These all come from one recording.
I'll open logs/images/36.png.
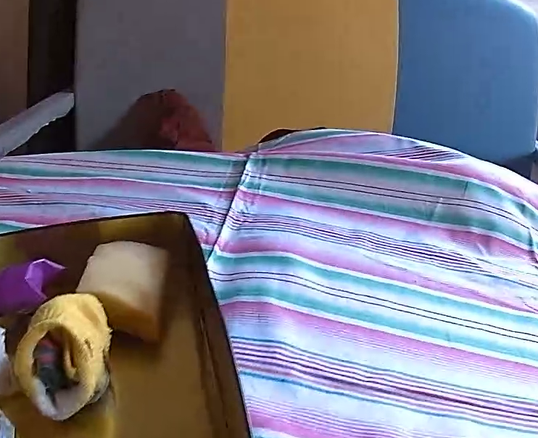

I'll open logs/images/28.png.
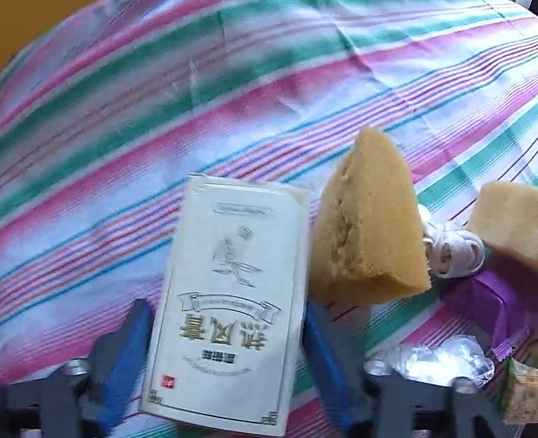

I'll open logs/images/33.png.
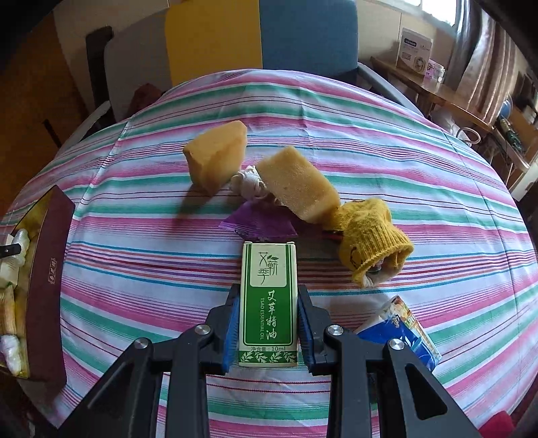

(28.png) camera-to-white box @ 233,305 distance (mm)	110
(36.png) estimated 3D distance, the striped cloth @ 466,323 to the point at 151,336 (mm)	251
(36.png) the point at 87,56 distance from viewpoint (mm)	996
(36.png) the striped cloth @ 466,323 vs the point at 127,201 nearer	striped cloth @ 466,323
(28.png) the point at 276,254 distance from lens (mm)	119
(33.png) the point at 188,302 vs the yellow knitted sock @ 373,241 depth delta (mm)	37
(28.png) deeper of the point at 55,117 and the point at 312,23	point at 312,23
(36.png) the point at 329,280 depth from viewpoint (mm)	360
